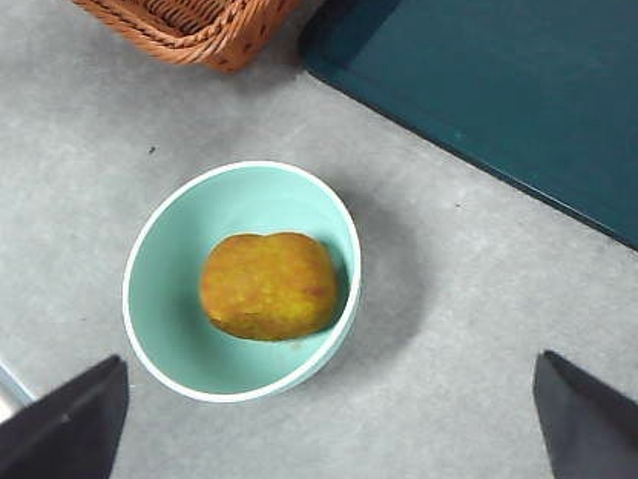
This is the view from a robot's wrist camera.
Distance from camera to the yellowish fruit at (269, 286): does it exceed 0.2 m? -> Yes
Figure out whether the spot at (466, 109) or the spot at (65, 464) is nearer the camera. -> The spot at (65, 464)
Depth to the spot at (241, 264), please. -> 0.343 m
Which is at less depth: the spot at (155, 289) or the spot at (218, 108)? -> The spot at (155, 289)
